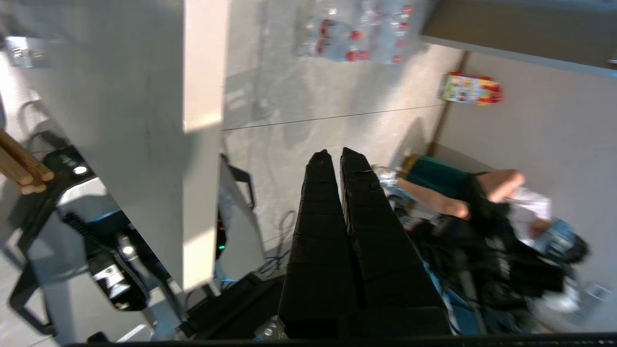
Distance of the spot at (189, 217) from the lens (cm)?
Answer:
20.7 centimetres.
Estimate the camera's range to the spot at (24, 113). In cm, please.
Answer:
70.7 centimetres.
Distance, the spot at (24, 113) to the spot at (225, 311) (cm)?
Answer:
65.1 centimetres.
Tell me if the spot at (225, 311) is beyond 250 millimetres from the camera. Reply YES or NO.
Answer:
YES.
